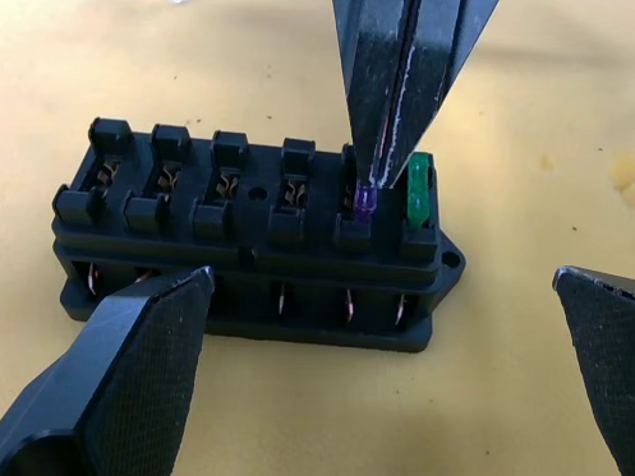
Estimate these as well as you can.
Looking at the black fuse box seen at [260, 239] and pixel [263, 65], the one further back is pixel [263, 65].
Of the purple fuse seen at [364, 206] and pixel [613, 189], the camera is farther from pixel [613, 189].
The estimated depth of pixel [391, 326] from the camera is 13 cm.
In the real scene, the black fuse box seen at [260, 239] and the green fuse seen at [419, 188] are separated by 4 cm, point to point.
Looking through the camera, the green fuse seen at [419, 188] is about 12 cm away.
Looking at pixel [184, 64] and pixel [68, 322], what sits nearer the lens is pixel [68, 322].
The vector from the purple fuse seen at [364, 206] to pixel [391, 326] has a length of 3 cm.
